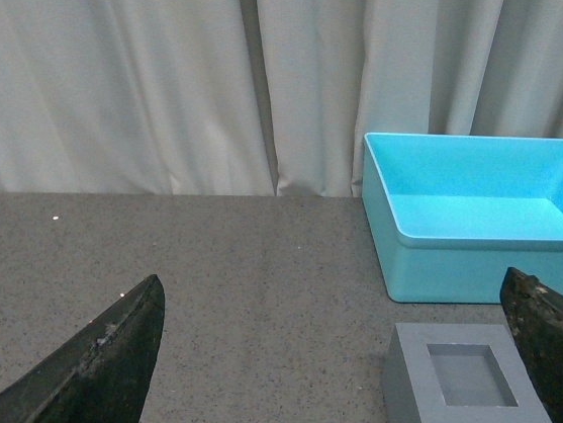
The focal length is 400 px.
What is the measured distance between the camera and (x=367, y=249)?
0.53 metres

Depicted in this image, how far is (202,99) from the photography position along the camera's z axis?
1.829 ft

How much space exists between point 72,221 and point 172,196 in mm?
144

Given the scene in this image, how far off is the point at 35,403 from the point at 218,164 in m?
0.56

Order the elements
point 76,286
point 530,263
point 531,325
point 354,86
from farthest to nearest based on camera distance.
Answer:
point 354,86
point 76,286
point 530,263
point 531,325

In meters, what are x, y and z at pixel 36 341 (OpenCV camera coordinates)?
(-0.247, 0.131, 0.409)

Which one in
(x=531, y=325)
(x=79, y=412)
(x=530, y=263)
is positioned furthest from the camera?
(x=530, y=263)

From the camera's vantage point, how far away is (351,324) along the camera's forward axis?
42.7cm

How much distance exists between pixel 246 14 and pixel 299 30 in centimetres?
7.3

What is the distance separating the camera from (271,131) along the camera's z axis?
22.91 inches

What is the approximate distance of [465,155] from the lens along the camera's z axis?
601 mm

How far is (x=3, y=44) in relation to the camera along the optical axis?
513 millimetres

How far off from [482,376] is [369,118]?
0.37 metres

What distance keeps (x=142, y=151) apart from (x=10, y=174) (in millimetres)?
211

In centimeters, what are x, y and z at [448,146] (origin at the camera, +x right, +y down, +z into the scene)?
(24.8, -9.7, 59.2)

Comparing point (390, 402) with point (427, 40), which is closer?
point (390, 402)

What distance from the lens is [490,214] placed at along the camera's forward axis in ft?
1.97

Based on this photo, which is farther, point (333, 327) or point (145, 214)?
point (145, 214)

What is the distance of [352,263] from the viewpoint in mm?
506

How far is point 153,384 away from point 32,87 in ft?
1.40

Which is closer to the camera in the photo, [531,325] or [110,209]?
[531,325]

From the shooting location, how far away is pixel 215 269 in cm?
49.6

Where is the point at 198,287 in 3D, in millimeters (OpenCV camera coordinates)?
(-96, 89, 471)
